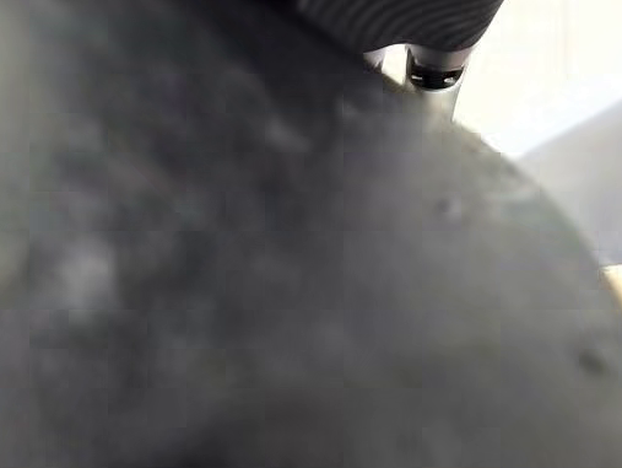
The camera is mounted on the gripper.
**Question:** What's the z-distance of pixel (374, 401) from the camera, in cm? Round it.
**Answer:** About 4cm.

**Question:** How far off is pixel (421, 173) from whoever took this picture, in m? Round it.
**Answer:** About 0.05m.

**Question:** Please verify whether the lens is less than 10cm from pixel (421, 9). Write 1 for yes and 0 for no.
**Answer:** 1

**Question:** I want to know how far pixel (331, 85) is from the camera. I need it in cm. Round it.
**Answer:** About 6cm.

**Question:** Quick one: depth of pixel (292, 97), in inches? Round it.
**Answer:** About 2in.

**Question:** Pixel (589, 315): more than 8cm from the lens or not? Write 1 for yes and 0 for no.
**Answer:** 0

